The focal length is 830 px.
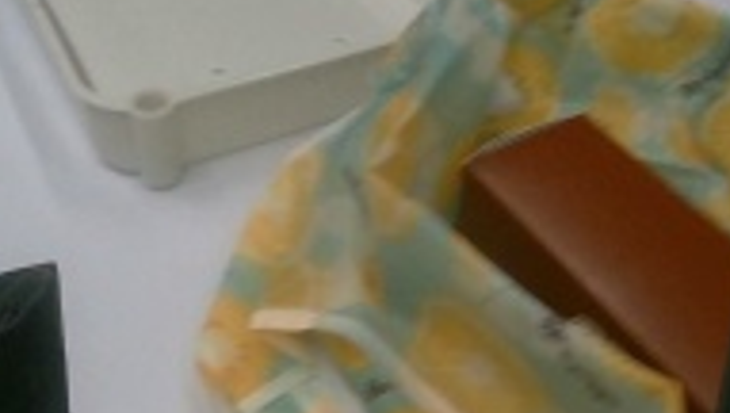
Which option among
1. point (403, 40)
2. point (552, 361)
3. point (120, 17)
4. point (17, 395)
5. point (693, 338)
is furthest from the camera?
point (120, 17)

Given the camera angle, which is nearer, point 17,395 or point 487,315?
point 17,395

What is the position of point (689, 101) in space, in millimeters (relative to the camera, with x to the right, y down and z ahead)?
(120, -38, 322)

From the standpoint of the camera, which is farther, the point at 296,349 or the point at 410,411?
the point at 296,349

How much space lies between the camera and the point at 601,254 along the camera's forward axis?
238 mm

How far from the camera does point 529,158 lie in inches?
10.50

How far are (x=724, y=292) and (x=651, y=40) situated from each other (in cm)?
12.4

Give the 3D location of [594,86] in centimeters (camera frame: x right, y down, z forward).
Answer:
(8.8, -4.6, 33.2)

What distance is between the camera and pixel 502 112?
0.283 m

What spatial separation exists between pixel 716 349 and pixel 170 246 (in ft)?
0.608

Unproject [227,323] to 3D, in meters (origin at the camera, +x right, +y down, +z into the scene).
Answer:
(-0.044, 0.038, 0.264)

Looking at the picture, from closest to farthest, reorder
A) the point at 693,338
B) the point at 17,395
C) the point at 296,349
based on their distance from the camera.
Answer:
the point at 17,395, the point at 693,338, the point at 296,349

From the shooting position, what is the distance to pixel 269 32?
41.1 cm

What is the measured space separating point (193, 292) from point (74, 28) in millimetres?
182

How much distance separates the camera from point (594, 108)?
0.334m

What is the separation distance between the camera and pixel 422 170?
9.81 inches

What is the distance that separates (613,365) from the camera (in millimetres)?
182

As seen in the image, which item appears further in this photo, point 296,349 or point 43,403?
point 296,349

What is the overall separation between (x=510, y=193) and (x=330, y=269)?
0.060 meters

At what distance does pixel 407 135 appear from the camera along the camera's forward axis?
0.772ft

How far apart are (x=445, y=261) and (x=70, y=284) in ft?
0.481

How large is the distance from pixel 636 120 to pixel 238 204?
156 millimetres

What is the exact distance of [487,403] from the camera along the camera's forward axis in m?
0.228
